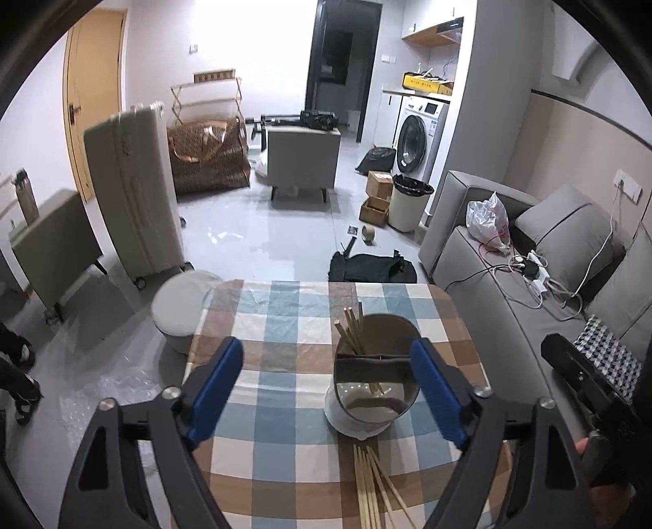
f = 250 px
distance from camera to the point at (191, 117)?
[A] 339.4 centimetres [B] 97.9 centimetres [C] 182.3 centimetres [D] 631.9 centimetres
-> [C]
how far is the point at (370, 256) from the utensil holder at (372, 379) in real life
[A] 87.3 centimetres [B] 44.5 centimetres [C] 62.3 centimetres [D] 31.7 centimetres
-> [A]
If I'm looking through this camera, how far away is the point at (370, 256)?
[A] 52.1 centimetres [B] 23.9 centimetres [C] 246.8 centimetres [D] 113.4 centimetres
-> [D]
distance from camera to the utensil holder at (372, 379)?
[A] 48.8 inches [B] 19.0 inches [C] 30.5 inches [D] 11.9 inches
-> [D]
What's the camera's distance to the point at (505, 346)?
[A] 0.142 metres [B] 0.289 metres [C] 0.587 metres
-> [C]
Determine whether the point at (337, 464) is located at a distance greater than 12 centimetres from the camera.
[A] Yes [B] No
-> [A]
